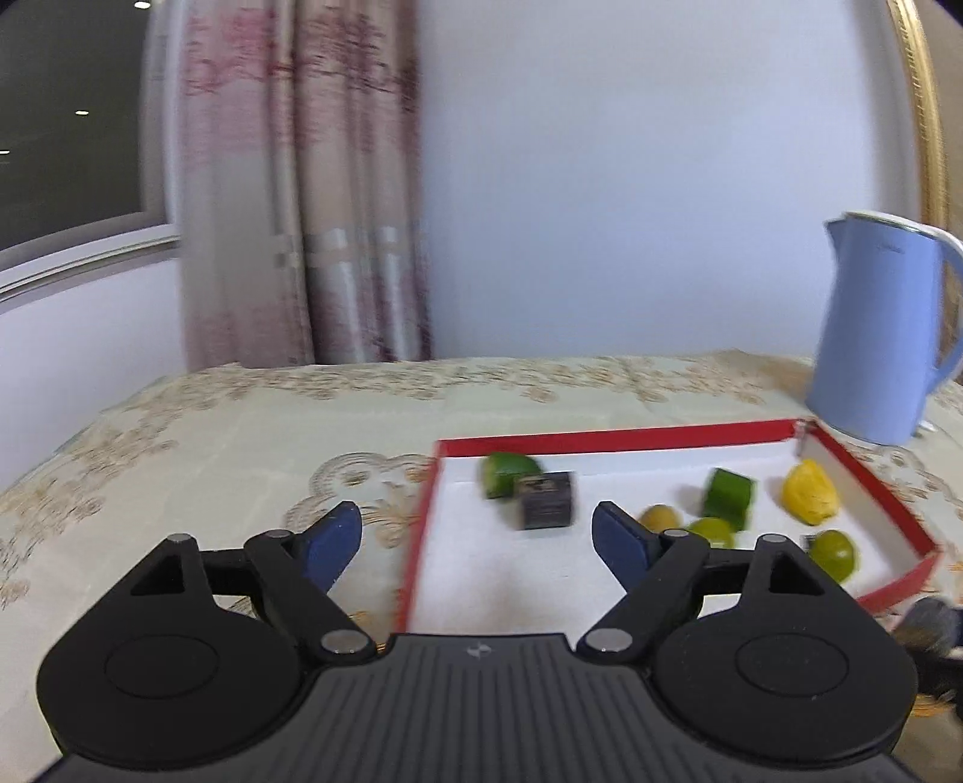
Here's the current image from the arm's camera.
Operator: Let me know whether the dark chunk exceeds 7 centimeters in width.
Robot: Nope
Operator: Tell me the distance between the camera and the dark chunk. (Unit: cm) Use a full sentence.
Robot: Relative to the camera, the dark chunk sits at a depth of 26.0 centimeters.
